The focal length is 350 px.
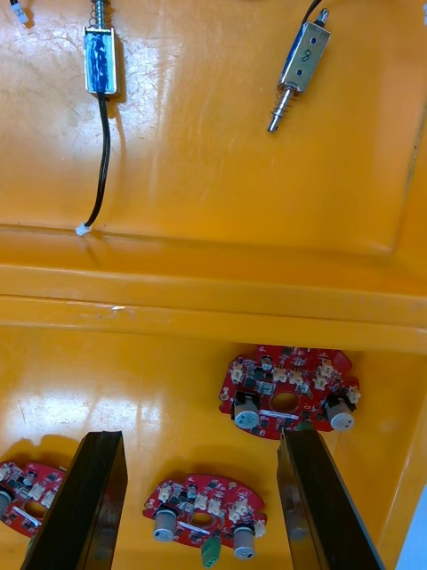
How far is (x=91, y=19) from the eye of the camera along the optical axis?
18.1 cm

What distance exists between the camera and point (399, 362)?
0.20m

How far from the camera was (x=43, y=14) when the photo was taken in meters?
0.18

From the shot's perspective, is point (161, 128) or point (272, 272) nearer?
point (272, 272)

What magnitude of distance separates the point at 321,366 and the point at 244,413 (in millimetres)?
59

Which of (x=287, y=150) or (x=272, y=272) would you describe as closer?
(x=272, y=272)

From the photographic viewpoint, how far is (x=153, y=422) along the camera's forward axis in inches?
9.95

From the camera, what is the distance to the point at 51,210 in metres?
0.21

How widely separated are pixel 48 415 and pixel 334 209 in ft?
0.79

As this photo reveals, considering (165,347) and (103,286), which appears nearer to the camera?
(103,286)

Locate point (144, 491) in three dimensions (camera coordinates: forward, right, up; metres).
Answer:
(0.271, -0.047, -0.168)

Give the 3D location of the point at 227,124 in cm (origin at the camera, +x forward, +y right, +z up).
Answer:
(19.8, 1.3, 8.6)

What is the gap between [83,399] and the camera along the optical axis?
0.24 metres

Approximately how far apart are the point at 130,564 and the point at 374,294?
0.993 ft

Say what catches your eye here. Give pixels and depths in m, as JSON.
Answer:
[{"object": "spare boards", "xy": [285, 394], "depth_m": 0.242}]

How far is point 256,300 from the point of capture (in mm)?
160

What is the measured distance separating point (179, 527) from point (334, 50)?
13.63 inches

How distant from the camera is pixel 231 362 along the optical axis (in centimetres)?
23.1
